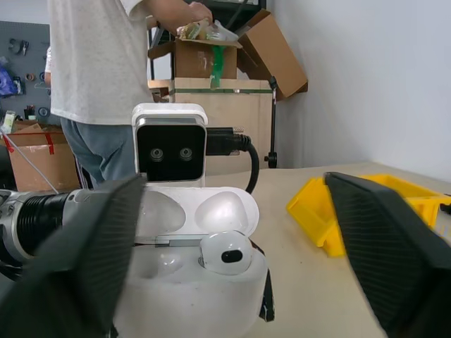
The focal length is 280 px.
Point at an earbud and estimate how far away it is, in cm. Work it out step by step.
Pixel: (226, 251)
Edge pixels: (201, 253), (251, 253)
Span in pixels = 251 - 201 = 50 px
Real span ~ 2.1 cm
Distance = focal length * real span / span in pixels = 280 * 2.1 / 50 = 11.8 cm
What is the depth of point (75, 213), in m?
0.07
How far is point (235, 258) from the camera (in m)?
0.11
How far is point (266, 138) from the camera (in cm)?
111.5
